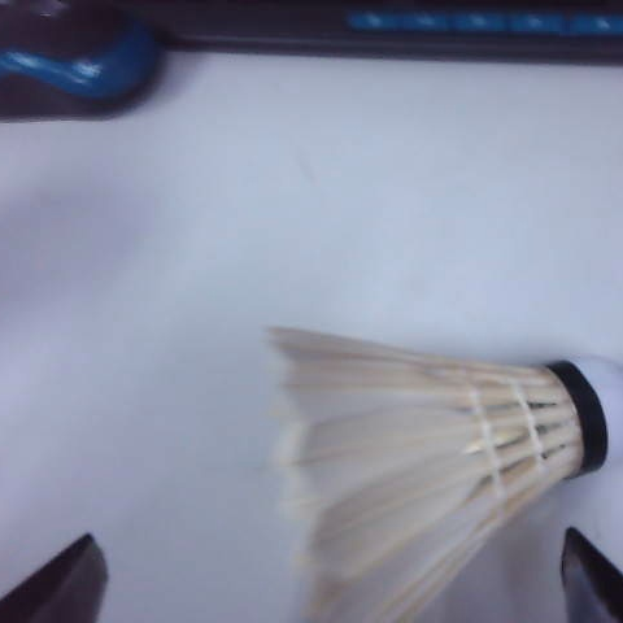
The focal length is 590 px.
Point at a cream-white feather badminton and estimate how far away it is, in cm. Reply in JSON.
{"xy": [413, 451], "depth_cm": 14.9}
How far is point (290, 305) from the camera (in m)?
0.189
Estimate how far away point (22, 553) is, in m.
0.150
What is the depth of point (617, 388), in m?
0.152
